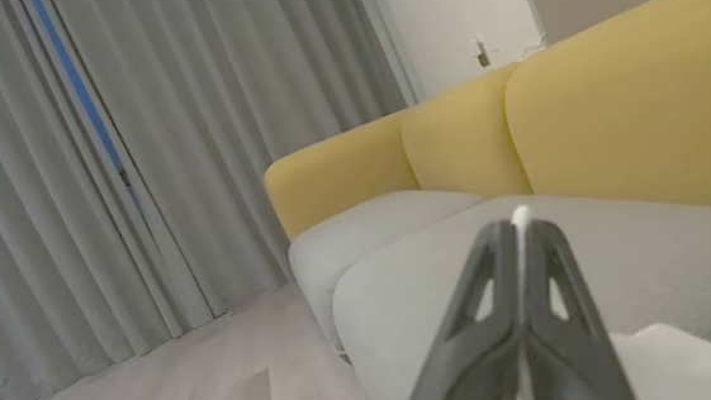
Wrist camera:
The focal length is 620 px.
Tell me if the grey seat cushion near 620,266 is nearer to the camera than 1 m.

Yes.

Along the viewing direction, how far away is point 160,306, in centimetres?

357.0 cm.

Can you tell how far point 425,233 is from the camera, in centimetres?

147.1 cm.

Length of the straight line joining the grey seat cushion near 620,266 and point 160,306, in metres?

3.162 m.

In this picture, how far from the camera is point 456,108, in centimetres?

194.3 cm.

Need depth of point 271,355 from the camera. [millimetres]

2422 mm.

